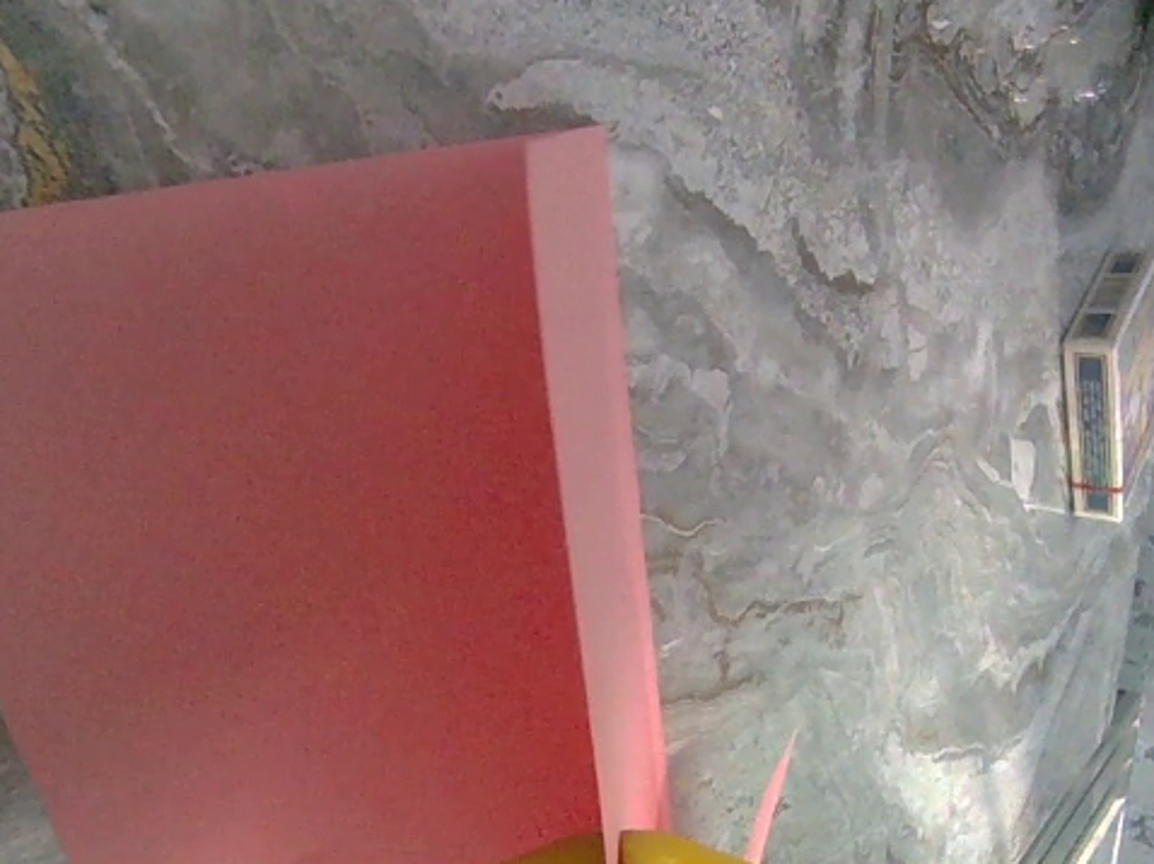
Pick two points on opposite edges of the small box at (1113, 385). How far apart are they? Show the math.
Actual size ≈ 10.3 cm
Opposite edges: (1111, 254), (1117, 520)
Size in pixels = √((1117 - 1111)² + (520 - 254)²) = 266 px
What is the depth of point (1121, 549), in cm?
48.1
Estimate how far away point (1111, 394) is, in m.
0.34
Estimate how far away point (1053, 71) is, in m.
0.28
